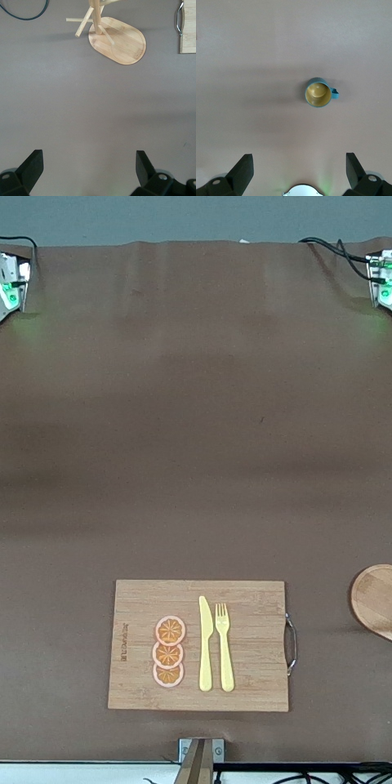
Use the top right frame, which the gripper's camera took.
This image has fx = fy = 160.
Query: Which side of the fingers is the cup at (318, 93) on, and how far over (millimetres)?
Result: right: 44
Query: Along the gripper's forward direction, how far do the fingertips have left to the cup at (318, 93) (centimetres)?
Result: 41.2
